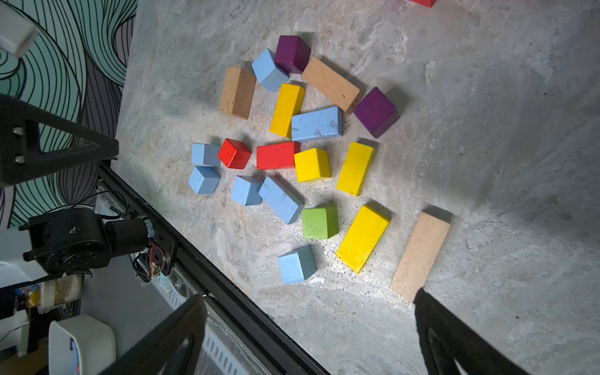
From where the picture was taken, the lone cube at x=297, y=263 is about 23.7 cm away.
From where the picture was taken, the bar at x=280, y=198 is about 26.5 cm away.
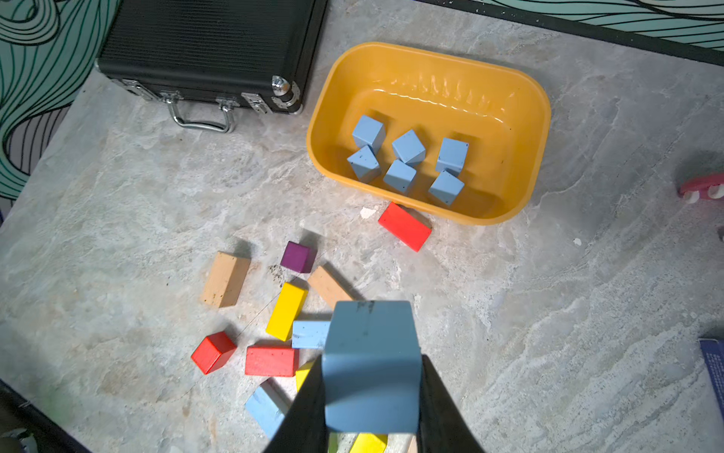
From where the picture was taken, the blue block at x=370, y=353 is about 7.9 cm away.
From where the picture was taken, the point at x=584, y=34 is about 35.7 cm away.
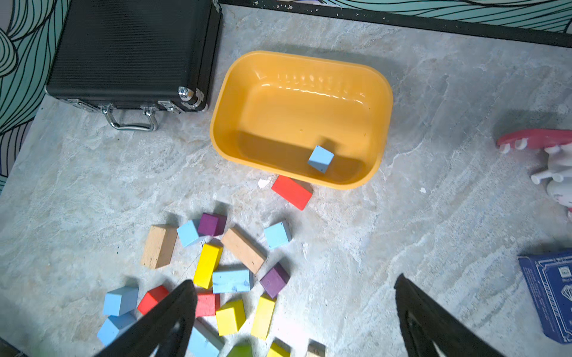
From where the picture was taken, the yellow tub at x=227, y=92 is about 32.5 cm away.
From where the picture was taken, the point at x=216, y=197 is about 34.8 cm away.
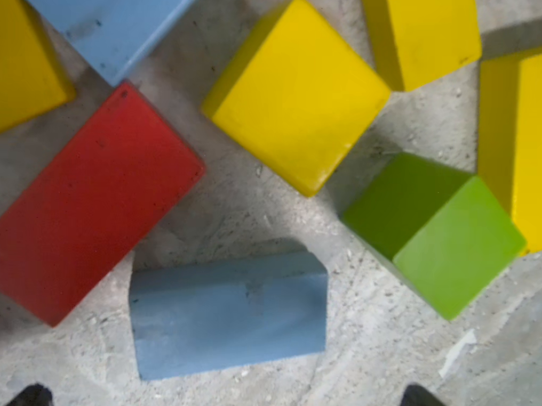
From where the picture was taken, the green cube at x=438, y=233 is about 10.2 cm away.
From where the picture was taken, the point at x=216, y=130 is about 10.5 cm away.
